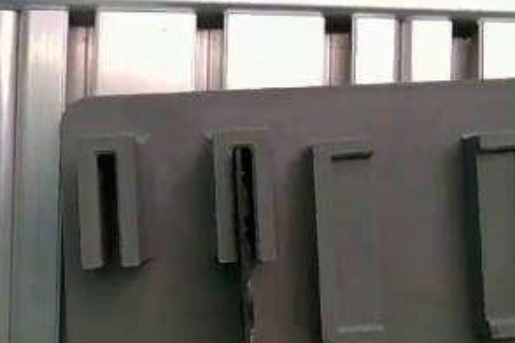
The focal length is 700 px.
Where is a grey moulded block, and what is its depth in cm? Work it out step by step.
Position in the image: (507, 251)
Edges: (501, 131), (511, 336)
Size in pixels = √((511 − 501)² + (336 − 131)²) = 205 px
True size ≈ 5.8 cm
Distance from the camera = focal length × true size / size in pixels = 700 × 5.8 / 205 = 19.8 cm
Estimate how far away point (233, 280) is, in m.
0.206
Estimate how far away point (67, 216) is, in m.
0.208
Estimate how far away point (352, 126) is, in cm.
20.7
